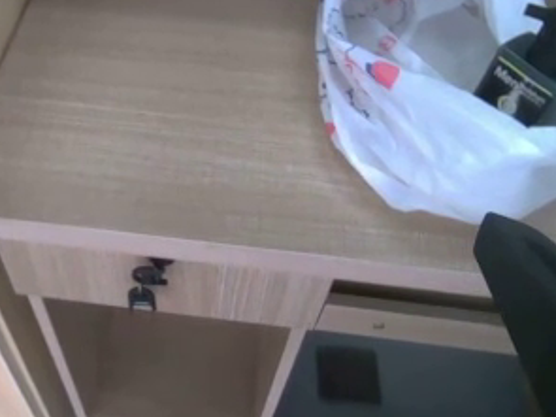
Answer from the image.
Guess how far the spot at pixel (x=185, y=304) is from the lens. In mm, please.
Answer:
That's 557 mm.
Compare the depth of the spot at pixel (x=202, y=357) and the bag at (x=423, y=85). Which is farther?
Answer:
My answer is the spot at pixel (x=202, y=357).
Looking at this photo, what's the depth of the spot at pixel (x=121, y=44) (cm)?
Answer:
Its depth is about 59 cm.
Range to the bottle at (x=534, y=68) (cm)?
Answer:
Somewhere near 48 cm.
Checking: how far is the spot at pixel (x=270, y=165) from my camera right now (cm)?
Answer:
The depth is 52 cm.
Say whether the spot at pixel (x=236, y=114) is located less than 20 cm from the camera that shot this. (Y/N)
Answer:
N
